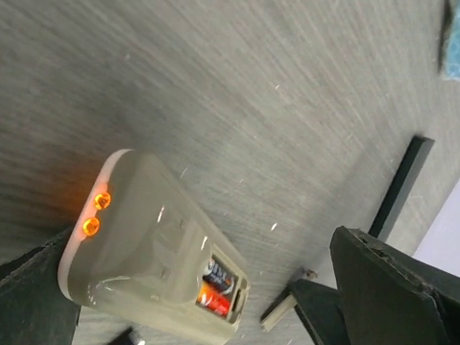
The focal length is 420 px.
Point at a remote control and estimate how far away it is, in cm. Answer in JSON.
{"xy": [140, 249], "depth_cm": 12.0}
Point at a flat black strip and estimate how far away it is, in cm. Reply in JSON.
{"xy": [399, 185], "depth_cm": 40.2}
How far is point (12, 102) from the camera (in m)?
0.11
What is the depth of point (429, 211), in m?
0.62
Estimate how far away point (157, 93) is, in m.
0.15
